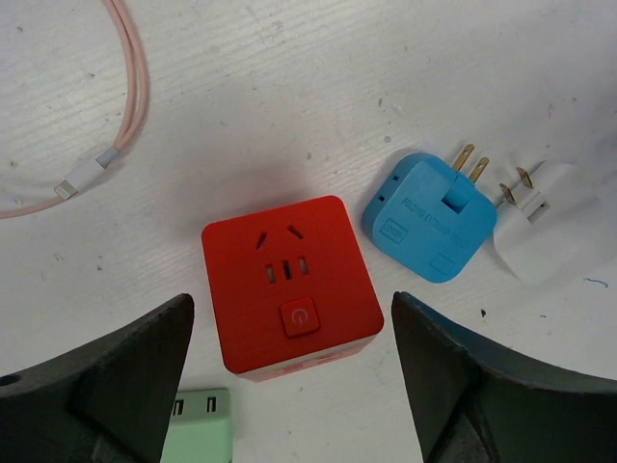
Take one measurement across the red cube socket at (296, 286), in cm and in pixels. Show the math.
True size ≈ 5.9 cm
Endpoints: (214, 307), (366, 269)
Size in the image = √((366 - 214)² + (307 - 269)²) = 157 px
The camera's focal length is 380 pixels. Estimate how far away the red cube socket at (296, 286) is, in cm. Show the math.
Distance from the camera = focal length × true size / size in the image = 380 × 5.9 / 157 = 14.3 cm
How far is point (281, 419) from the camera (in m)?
0.245
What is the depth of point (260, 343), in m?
0.135
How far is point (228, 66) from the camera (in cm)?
16.7
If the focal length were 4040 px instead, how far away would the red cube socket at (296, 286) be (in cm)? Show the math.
Distance from the camera = focal length × true size / size in the image = 4040 × 5.9 / 157 = 151.8 cm
